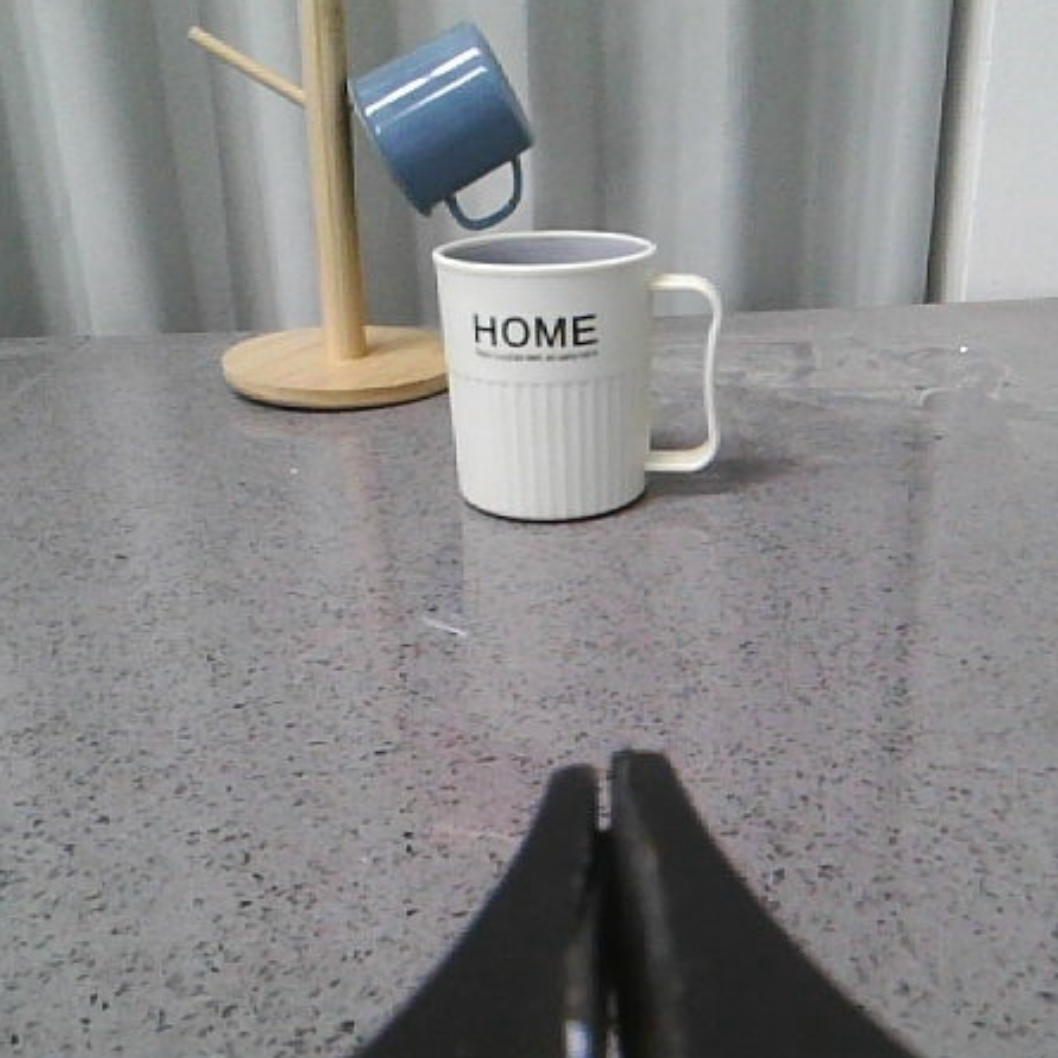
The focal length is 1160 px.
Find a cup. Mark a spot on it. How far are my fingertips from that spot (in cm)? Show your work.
Where the fingertips would meet: pixel (622, 850), depth ≈ 11.7 cm
Cup: pixel (545, 310), depth ≈ 38.4 cm
Forward = object depth − fingertip depth = 38.4 − 11.7 = 26.7 cm
Right of the fingertips ≈ -2.4 cm
Down from the fingertips ≈ -10.6 cm
Straight-line distance = √(forward² + right² + down²) = √(26.7² + (-2.4)² + (-10.6)²) = 28.8 cm
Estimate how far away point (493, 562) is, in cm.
39.4
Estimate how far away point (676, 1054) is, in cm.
6.8
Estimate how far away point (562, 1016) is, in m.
0.072
